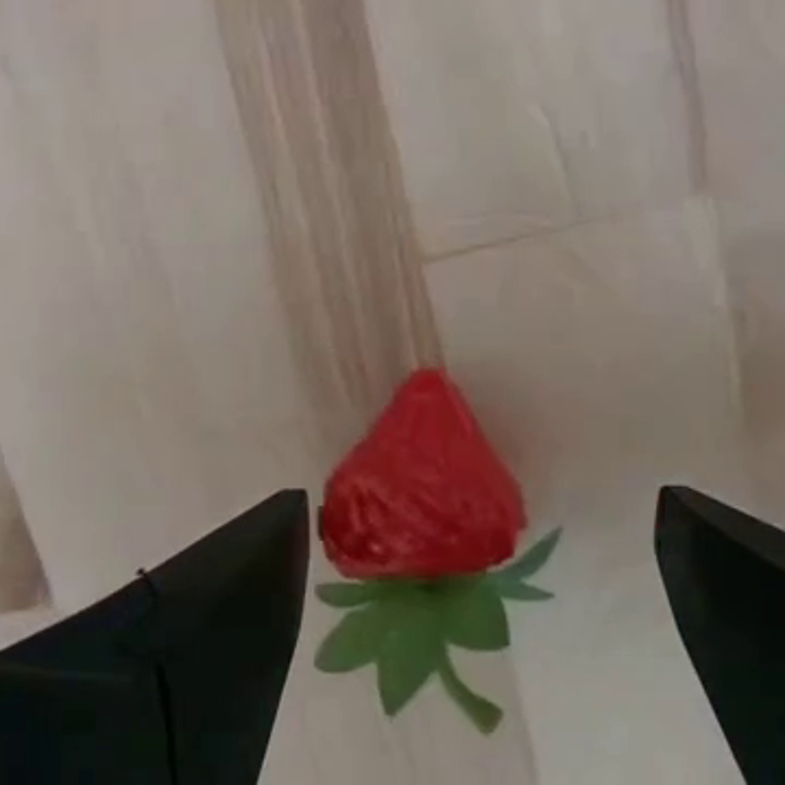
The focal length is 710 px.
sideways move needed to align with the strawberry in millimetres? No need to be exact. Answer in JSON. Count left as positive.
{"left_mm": 10}
